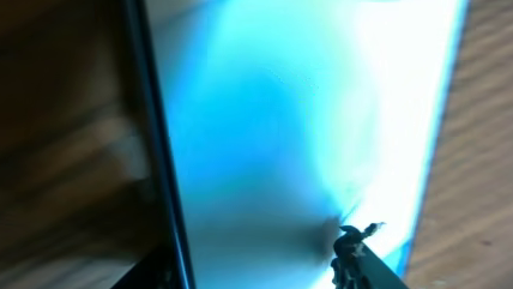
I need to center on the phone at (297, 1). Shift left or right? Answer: Right.
